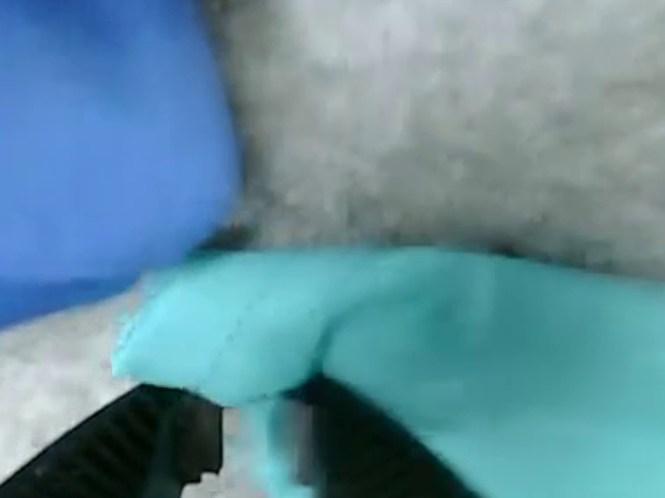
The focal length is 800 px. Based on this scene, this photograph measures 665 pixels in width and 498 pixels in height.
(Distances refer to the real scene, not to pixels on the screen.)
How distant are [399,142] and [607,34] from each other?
0.024 metres

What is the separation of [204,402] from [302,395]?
14 millimetres

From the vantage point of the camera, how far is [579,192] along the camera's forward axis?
95 millimetres

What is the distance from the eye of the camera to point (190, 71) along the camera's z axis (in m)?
0.087

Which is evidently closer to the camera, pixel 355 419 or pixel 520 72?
pixel 520 72

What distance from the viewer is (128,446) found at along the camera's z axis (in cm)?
10.2

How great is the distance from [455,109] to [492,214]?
14 mm

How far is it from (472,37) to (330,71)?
15 mm

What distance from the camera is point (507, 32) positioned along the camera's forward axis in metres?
0.086

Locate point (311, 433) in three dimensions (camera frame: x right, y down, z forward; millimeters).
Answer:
(-3, 25, 109)

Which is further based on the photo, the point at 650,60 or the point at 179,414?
the point at 179,414

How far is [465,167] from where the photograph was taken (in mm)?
93

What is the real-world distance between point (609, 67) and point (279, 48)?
0.035 meters

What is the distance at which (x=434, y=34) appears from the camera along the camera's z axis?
0.284ft

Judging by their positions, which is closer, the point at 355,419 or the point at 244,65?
the point at 244,65

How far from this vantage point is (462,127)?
9.1 cm

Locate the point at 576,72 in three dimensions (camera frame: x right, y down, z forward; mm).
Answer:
(26, -19, 88)

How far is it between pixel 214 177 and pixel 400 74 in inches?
0.96

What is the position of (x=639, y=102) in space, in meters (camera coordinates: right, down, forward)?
(0.033, -0.016, 0.090)

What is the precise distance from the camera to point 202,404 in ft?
0.378

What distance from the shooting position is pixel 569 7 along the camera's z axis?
85mm
